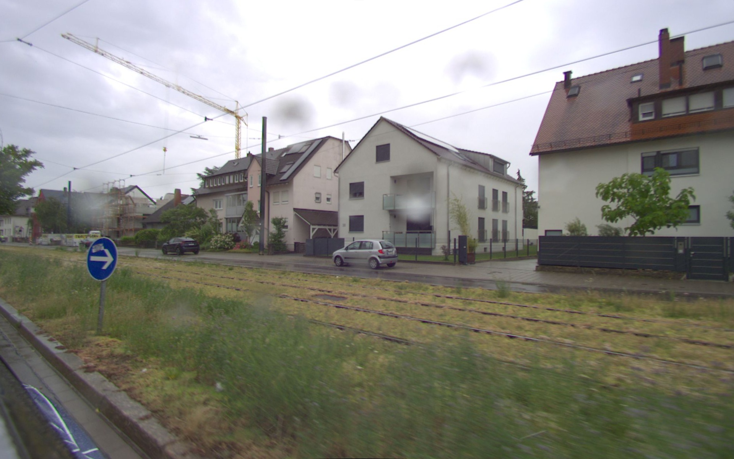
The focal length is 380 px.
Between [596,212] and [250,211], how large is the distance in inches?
1097

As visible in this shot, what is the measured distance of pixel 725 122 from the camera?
56.6ft

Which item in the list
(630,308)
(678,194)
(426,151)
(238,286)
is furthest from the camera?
(426,151)

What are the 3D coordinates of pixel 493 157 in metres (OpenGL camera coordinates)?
(12.51, 6.54, -36.09)

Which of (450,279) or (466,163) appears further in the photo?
(466,163)

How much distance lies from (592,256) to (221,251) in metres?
32.3

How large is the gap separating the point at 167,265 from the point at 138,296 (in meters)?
15.3

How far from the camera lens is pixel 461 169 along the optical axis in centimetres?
3078

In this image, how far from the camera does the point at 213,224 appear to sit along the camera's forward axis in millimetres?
39453

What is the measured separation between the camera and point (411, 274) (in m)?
17.9

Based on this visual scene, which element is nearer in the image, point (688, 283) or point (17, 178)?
point (688, 283)

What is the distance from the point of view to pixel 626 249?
627 inches

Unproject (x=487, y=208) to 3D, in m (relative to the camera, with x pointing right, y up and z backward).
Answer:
(11.50, 1.77, -34.80)

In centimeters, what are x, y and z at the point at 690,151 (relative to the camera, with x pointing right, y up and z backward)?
(1779, 401, -2059)

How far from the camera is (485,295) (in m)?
10.2

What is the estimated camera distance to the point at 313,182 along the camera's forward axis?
130ft

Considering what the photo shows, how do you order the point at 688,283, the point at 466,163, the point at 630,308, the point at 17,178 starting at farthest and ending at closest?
the point at 466,163
the point at 17,178
the point at 688,283
the point at 630,308

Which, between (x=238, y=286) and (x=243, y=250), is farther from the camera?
(x=243, y=250)

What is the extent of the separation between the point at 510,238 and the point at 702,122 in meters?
22.2

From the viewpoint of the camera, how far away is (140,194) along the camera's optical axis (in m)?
78.0

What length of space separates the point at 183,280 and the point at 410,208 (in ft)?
58.1

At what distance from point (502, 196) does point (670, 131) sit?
63.1 feet

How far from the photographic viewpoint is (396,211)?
29.3m
